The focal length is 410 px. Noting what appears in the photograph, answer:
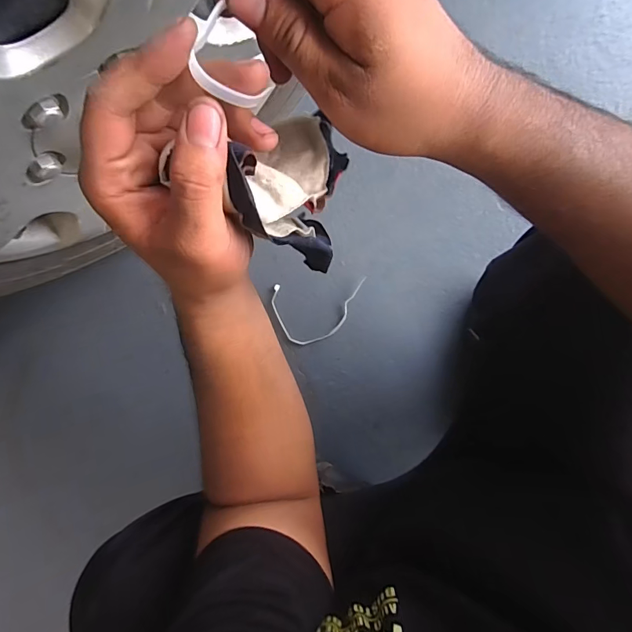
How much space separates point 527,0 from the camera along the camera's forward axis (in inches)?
24.02

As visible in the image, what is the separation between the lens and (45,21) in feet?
0.853

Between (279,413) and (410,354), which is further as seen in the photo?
(410,354)

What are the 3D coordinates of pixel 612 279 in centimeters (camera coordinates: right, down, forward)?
(18.2, -2.2, 25.3)

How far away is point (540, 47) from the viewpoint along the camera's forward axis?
62.1cm

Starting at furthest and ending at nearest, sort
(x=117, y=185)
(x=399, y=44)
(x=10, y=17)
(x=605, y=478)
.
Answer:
(x=605, y=478) > (x=10, y=17) > (x=117, y=185) > (x=399, y=44)

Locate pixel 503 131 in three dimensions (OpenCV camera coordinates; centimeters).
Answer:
(8.8, -8.7, 19.4)

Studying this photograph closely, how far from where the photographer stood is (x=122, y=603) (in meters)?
0.362

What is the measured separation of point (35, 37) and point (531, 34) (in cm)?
66.4

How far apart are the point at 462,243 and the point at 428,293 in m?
0.102

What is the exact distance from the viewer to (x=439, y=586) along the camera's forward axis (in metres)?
0.256

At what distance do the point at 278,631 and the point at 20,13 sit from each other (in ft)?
1.327

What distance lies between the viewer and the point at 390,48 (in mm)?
166

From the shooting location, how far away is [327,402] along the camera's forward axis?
72.5 cm

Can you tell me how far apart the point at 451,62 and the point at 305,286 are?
1.767ft

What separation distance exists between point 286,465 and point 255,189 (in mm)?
233

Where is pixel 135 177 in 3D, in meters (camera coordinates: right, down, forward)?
(-0.084, -0.064, 0.191)

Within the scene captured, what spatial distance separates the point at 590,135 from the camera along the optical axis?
0.196 meters

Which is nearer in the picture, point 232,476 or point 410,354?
point 232,476

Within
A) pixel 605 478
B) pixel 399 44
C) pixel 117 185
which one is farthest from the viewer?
pixel 605 478

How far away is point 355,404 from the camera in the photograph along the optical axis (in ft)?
2.406

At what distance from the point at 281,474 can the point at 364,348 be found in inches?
16.07

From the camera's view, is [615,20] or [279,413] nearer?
[279,413]
